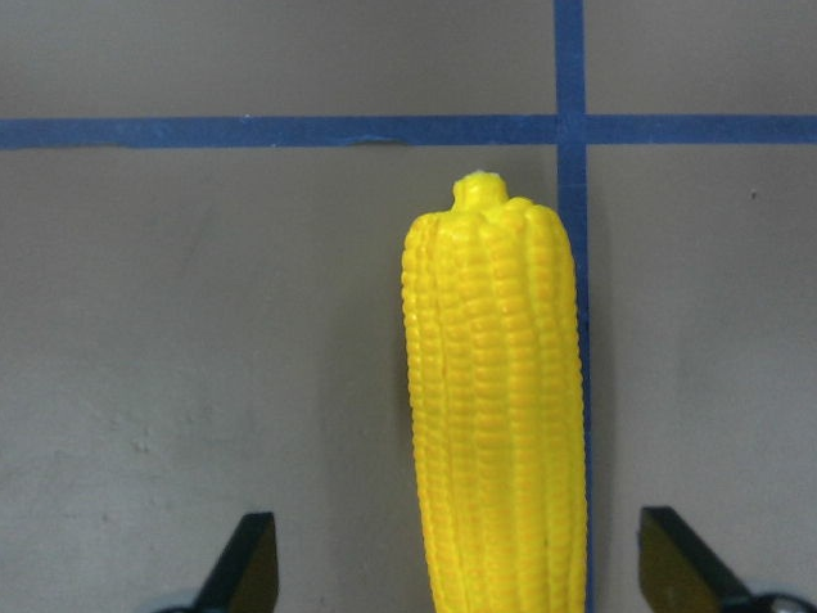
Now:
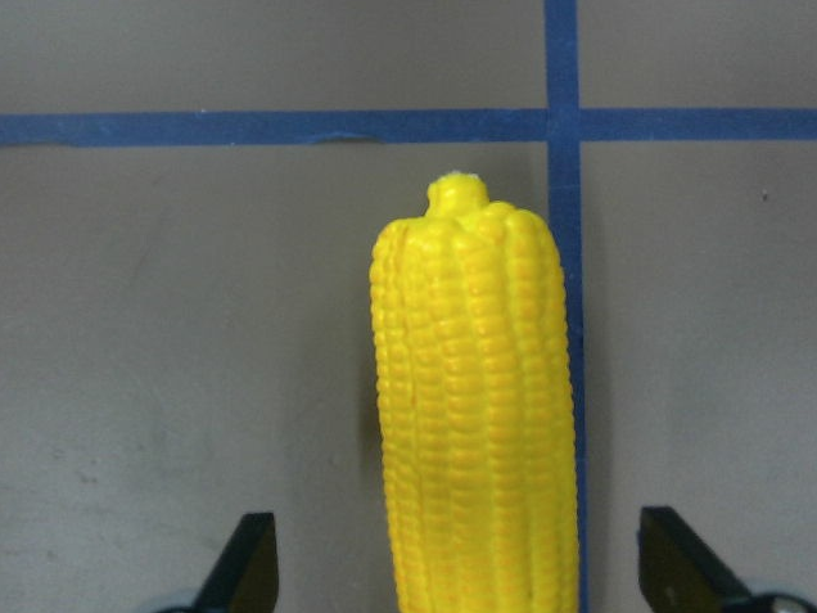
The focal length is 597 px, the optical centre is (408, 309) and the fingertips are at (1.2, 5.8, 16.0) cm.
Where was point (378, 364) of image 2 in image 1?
[408, 342]
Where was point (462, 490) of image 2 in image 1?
[487, 449]
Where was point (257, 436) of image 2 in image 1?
[294, 410]
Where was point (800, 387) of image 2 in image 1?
[787, 368]
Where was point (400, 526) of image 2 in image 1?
[429, 485]
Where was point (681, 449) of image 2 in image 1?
[678, 423]
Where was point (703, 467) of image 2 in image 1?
[699, 440]
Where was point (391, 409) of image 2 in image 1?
[422, 381]
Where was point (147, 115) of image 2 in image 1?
[197, 119]
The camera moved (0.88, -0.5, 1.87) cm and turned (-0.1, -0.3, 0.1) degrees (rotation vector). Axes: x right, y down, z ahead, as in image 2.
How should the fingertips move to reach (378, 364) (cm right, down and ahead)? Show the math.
In image 1: (408, 342)
Lens distortion: small
With the camera's turn undone = (408, 342) rotated by (0.1, 0.3, -0.1) degrees = (411, 341)
Parallax in x = 411 − 378 = 33 px
Pixels from centre = 411 − 408 = 3 px
Depth = (focal length × move right − pixels from centre × move ahead) ÷ parallax = (597 × 0.88 − 3 × 1.87) ÷ 33 = (525.36 − 5.61) ÷ 33 = 519.75 ÷ 33 = 15.8 cm
Right of the camera = (x − centre x) × depth ÷ focal length = (378 − 408) × 15.8 ÷ 597 = -0.8 cm
Down from the camera = (y − centre y) × depth ÷ focal length = (364 − 309) × 15.8 ÷ 597 = 1.5 cm
From the fingertips = (right, down, depth) − fingertips = (-0.8, 1.5, 15.8) − (1.2, 5.8, 16.0) = (-2.0, -4.3, -0.2) cm
Is that point where the fingertips would close? no
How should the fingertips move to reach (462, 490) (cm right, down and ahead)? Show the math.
In image 1: (487, 449)
Lens distortion: small
With the camera's turn undone = (487, 449) rotated by (0.1, 0.3, -0.1) degrees = (490, 448)
Parallax in y = 448 − 490 = -42 px
Pixels from centre = 448 − 309 = 139 px
Depth = (focal length × move down − pixels from centre × move ahead) ÷ parallax = (597 × (-0.5) − 139 × 1.87) ÷ (-42) = (-298.5 − 259.93) ÷ (-42) = -558.43 ÷ (-42) = 13.3 cm
Right of the camera = (x − centre x) × depth ÷ focal length = (462 − 408) × 13.3 ÷ 597 = 1.2 cm
Down from the camera = (y − centre y) × depth ÷ focal length = (490 − 309) × 13.3 ÷ 597 = 4.0 cm
From the fingertips = (right, down, depth) − fingertips = (1.2, 4.0, 13.3) − (1.2, 5.8, 16.0) = (0.0, -1.8, -2.7) cm
Is that point where the fingertips would close? no
